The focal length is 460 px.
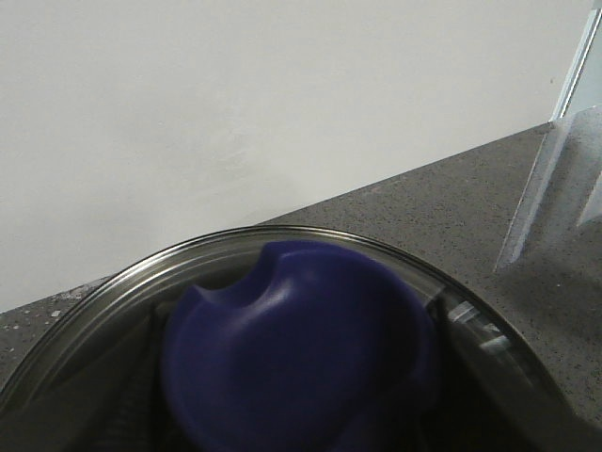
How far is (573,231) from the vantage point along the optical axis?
46.5cm

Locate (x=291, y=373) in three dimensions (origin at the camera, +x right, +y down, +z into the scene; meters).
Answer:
(-0.002, 0.038, 0.106)

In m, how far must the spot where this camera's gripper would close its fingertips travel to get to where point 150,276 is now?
0.092

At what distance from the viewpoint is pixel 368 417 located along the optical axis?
10.2 cm

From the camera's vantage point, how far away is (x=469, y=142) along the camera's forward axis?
0.586m

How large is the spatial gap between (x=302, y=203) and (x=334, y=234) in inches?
10.37

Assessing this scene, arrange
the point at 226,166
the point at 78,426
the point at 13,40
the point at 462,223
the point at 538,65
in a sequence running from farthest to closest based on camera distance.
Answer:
the point at 538,65 > the point at 462,223 > the point at 226,166 > the point at 13,40 > the point at 78,426

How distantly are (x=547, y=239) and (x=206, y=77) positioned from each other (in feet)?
1.152

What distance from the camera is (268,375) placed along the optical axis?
0.106 meters

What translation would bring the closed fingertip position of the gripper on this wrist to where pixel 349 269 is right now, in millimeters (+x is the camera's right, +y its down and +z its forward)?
(13, -17, 2)

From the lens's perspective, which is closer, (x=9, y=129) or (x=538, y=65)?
(x=9, y=129)

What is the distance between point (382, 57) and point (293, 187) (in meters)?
0.146

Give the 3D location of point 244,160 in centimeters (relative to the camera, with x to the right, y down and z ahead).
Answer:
(-5.0, -4.1, 40.3)

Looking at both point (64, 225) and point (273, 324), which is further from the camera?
point (64, 225)

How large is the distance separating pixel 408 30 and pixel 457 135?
17.7cm

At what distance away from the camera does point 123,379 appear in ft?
0.286

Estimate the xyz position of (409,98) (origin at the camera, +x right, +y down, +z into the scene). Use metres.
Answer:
(0.111, -0.112, 0.479)

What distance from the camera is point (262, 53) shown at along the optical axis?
36.2 cm

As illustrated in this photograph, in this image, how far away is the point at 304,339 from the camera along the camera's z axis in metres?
0.111

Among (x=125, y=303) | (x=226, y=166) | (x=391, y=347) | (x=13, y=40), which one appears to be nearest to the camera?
(x=391, y=347)

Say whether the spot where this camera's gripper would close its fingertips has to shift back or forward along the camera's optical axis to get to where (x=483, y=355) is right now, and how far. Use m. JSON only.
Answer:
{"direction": "back", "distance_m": 0.025}

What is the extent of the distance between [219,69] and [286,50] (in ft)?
0.192

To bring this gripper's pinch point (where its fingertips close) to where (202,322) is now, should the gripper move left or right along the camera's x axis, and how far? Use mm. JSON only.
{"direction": "left", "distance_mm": 22}

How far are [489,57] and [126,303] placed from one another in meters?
0.475

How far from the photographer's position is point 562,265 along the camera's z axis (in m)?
0.425

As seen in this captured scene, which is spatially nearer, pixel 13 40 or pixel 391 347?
pixel 391 347

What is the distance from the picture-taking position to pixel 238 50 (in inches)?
13.76
